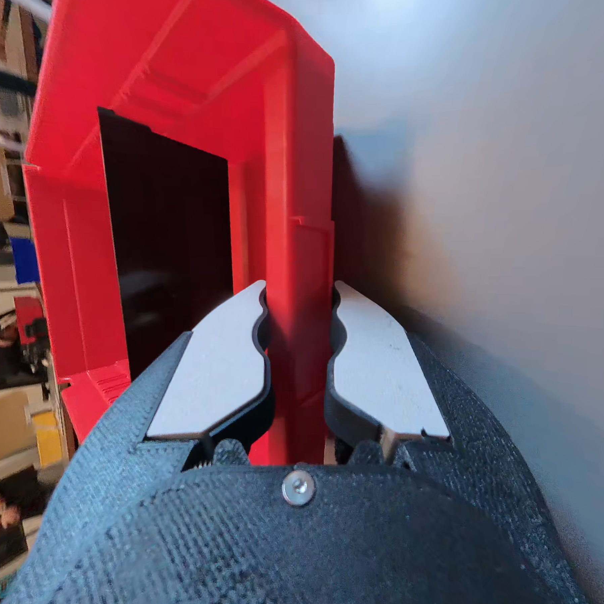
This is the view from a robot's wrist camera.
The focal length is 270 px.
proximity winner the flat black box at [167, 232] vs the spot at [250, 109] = The spot at [250, 109]
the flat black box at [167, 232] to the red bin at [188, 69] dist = 8.3 cm
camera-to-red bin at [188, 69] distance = 10.5 cm
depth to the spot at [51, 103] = 14.1 cm
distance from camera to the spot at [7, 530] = 208.3 cm
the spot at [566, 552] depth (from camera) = 9.6 cm
